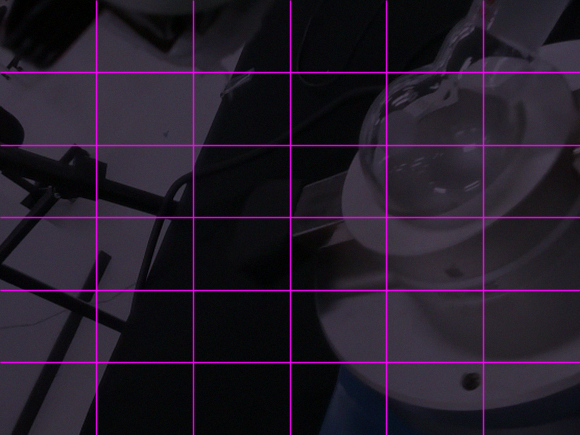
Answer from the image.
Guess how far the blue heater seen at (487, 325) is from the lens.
Roughly 18.5 centimeters

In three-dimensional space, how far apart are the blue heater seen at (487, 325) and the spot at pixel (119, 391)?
Roughly 36.6 centimeters

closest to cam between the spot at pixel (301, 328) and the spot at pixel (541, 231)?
The spot at pixel (541, 231)

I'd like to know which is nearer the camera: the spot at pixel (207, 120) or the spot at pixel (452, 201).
The spot at pixel (452, 201)

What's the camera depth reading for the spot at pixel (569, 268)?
Roughly 17.8 centimeters

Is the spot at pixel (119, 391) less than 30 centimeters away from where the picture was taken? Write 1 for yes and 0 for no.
0

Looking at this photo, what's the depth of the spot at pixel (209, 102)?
Roughly 299.0 centimeters

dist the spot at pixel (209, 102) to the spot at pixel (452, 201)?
Roughly 288.9 centimeters

